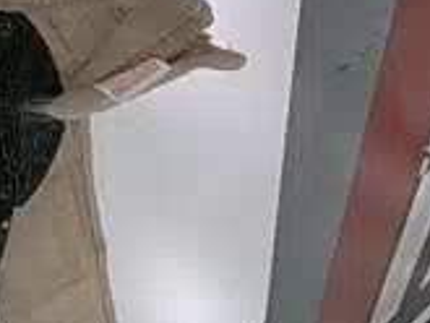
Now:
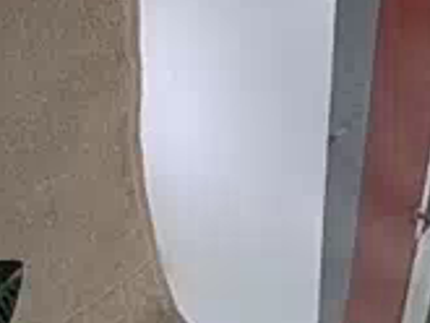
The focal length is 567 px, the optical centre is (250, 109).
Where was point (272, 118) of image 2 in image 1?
[228, 19]
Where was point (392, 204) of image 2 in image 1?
[399, 139]
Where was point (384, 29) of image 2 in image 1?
out of view
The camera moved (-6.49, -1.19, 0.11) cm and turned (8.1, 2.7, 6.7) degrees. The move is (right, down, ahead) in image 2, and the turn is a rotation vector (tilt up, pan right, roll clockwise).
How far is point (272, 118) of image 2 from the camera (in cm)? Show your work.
In image 1: (228, 19)
Lens distortion: small
Corrected for the turn = (228, 19) rotated by (-8.1, -2.7, -6.7) degrees = (196, 104)
Shift in x = 196 − 272 = -76 px
Pixels from centre = 196 − 250 = -54 px
Depth = (focal length × move right − pixels from centre × move ahead) / shift = (567 × (-6.49) − (-54) × 0.11) / (-76) = (-3679.83 − (-5.94)) / (-76) = -3673.89 / (-76) = 48.3 cm
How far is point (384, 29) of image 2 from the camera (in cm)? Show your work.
In image 1: out of view, so can't triangulate
Depth ≈ 250.1 cm
